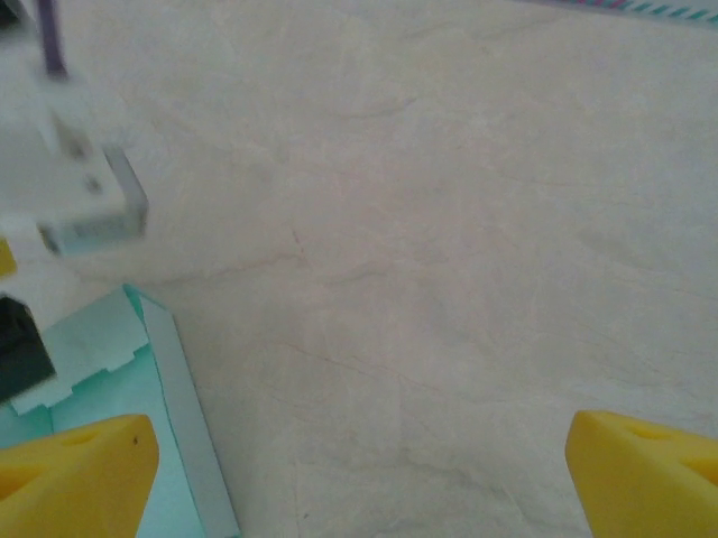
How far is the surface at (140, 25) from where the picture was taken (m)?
0.451 metres
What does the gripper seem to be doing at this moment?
It seems to be moving over a table with its jaws open and empty, perhaps about to pick up or place something.
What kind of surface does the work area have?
A beige, stone-look surface with faint veins
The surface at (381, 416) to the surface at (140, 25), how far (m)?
0.458 metres
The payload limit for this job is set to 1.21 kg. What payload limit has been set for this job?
The payload limit is set to 1.21 kg.
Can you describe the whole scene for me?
Two yellow gripper fingers reach in from the lower corners over a mostly bare, beige, marbled surface. At the lower left is an open, light teal box, with a blurry white object and a dark piece near the left edge. A strip with diagonal stripes shows at the top right.
